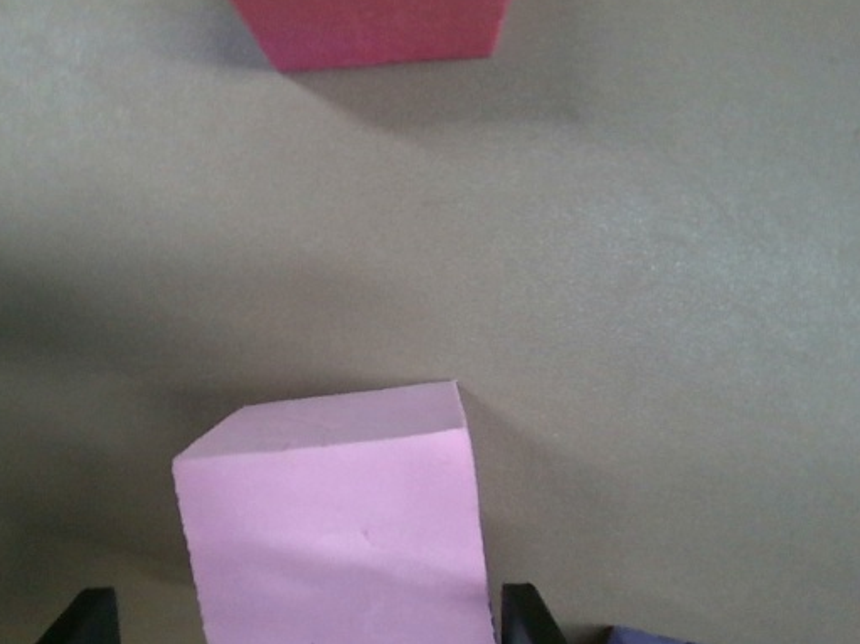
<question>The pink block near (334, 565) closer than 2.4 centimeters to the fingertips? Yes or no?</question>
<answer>no</answer>
